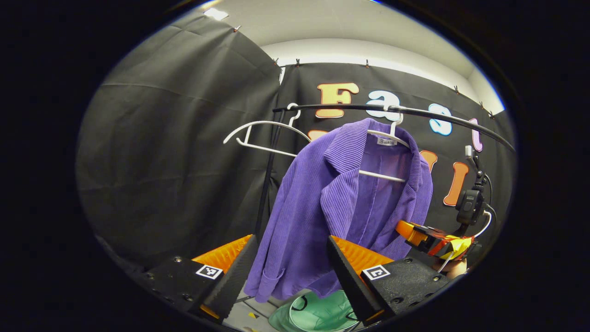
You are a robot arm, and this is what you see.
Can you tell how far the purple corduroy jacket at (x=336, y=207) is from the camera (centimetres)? Approx. 21.5 cm.
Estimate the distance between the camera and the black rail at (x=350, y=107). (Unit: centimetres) Approx. 33.0 cm.
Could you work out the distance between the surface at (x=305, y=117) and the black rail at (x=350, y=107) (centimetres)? Approx. 59.8 cm.
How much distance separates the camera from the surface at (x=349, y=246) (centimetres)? Approx. 11.3 cm.
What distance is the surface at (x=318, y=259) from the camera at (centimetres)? Approx. 24.6 cm.
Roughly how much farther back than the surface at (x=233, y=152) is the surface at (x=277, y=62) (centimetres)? Approx. 28.2 cm.
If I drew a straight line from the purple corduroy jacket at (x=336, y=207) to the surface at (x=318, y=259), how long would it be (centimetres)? Approx. 14.8 cm.
